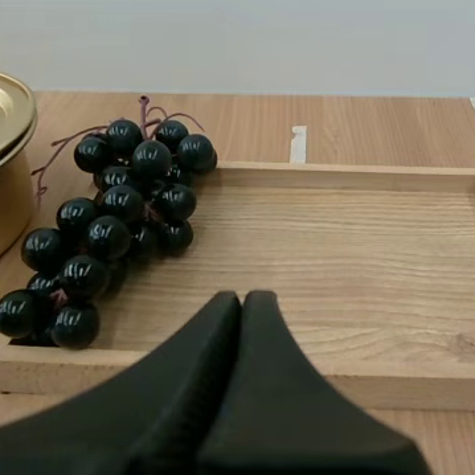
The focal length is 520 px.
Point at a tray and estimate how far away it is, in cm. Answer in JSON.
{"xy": [405, 265], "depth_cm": 29.0}
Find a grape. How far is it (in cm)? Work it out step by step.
Location: (115, 225)
Opposite edges: (87, 228), (127, 248)
Apparent size = √((127 − 87)² + (248 − 228)²) = 45 px
Real size ≈ 2.0 cm
Depth = focal length × real size ÷ apparent size = 520 × 2.0 ÷ 45 = 23.1 cm
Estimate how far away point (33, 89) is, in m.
0.483
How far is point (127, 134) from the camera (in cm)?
29.5
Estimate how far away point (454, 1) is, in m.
0.425
